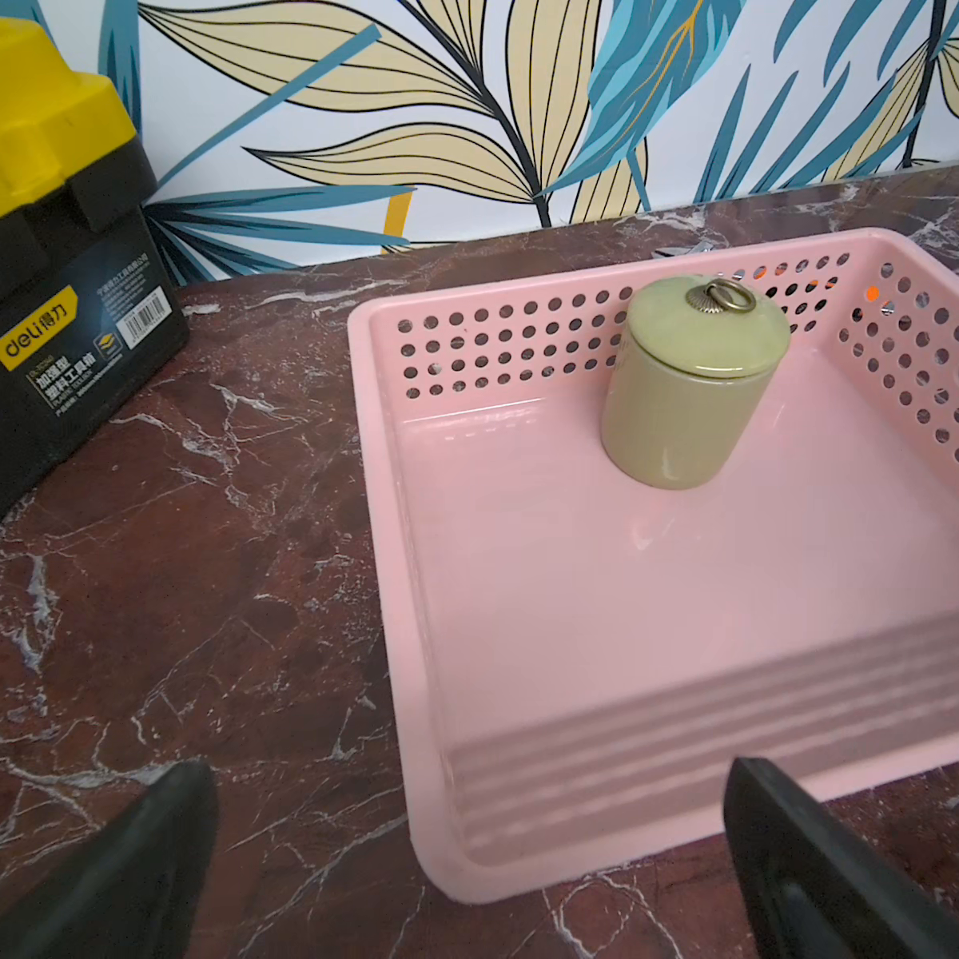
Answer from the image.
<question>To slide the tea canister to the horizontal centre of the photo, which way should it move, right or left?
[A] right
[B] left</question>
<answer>[B] left</answer>
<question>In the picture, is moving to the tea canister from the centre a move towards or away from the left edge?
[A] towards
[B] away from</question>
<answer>[B] away from</answer>
